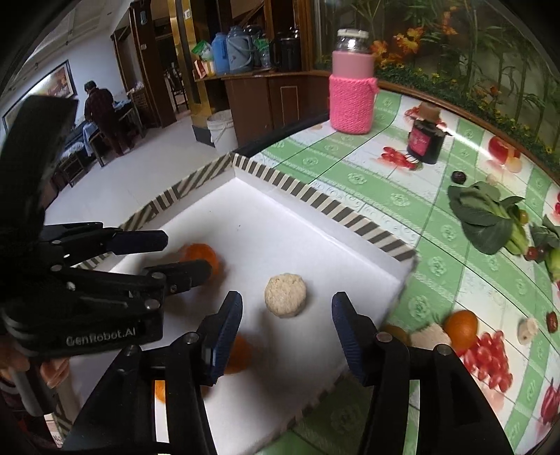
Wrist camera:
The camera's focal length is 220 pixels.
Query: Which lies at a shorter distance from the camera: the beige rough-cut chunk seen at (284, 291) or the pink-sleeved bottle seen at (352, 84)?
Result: beige rough-cut chunk
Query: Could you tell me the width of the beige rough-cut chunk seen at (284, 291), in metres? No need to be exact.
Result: 0.03
